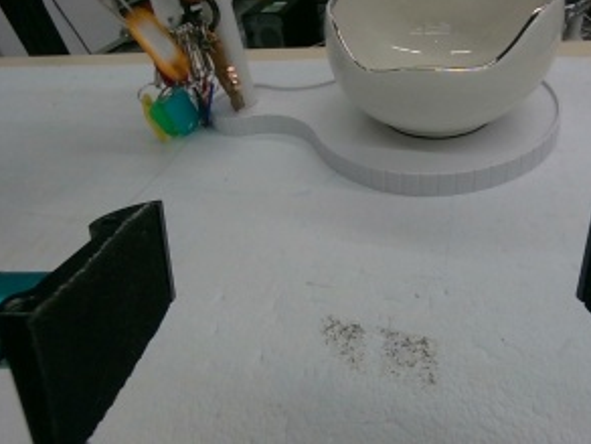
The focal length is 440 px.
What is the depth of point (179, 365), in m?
0.192
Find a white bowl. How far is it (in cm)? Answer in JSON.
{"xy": [446, 23], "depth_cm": 30.5}
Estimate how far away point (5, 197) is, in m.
0.317
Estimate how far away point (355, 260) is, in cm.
22.5
